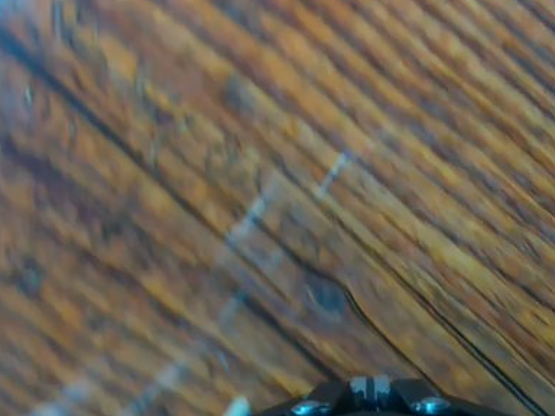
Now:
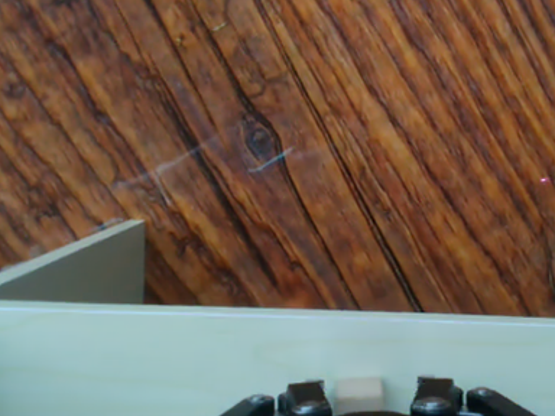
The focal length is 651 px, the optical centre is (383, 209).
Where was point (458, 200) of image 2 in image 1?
[543, 292]
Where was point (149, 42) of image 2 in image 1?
[201, 241]
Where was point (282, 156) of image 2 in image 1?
[356, 305]
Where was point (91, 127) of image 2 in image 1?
[173, 331]
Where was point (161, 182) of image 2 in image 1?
[252, 363]
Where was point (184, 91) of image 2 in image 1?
[246, 275]
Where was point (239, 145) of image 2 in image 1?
[313, 308]
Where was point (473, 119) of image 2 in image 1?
[531, 210]
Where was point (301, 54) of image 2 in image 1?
[342, 205]
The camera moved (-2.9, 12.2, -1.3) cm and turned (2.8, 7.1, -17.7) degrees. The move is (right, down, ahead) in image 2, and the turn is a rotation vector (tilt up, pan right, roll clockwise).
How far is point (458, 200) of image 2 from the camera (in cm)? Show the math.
Match in image 1: (543, 292)
Lens distortion: small
Corrected for the turn = (543, 292) rotated by (-2.8, -7.1, 17.7) degrees = (425, 354)
Shift in y = 354 − 200 = 154 px
Pixels from centre = 354 − 209 = 145 px
Depth = (focal length × move down − pixels from centre × move ahead) ÷ shift = (651 × 12.2 − 145 × (-1.3)) ÷ 154 = (7942.2 − (-188.5)) ÷ 154 = 8130.7 ÷ 154 = 52.8 cm
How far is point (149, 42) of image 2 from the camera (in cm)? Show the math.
Match in image 1: (201, 241)
Lens distortion: small
Corrected for the turn = (201, 241) rotated by (-2.8, -7.1, 17.7) degrees = (105, 202)
Shift in y = 202 − 42 = 160 px
Pixels from centre = 202 − 209 = -7 px
Depth = (focal length × move down − pixels from centre × move ahead) ÷ shift = (651 × 12.2 − (-7) × (-1.3)) ÷ 160 = (7942.2 − 9.1) ÷ 160 = 7933.1 ÷ 160 = 49.6 cm
